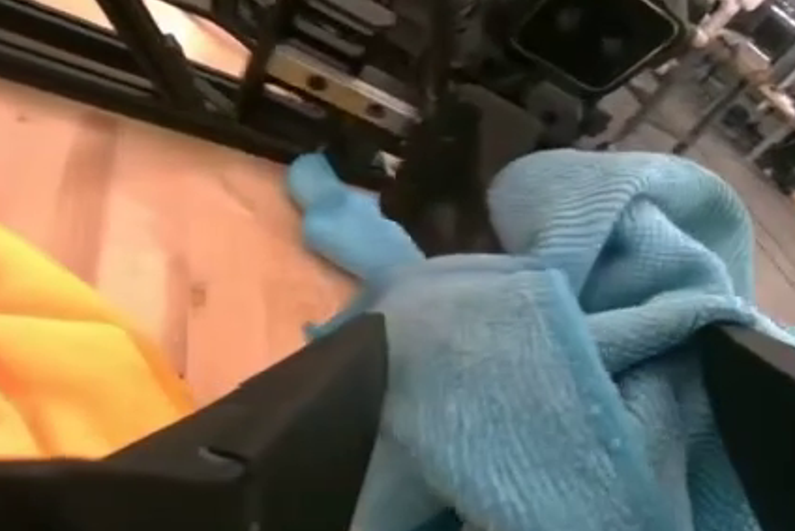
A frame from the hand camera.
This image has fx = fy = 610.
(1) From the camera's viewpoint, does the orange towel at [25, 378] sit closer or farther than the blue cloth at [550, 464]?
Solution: Farther
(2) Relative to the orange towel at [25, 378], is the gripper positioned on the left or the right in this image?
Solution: Right
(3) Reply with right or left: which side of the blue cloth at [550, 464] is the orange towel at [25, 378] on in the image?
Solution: Left
